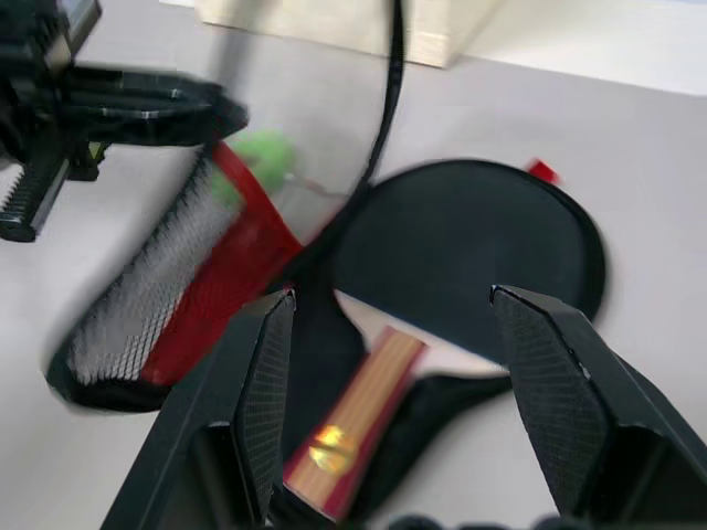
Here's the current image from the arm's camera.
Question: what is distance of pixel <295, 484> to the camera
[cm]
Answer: Looks like 21.3 cm.

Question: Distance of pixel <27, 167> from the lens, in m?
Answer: I'd estimate 0.168 m.

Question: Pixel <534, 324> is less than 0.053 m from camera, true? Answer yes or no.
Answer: no

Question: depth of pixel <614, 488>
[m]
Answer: Estimated at 0.064 m.

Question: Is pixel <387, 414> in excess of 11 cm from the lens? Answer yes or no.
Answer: yes

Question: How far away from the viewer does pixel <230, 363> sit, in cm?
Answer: Roughly 7.2 cm.

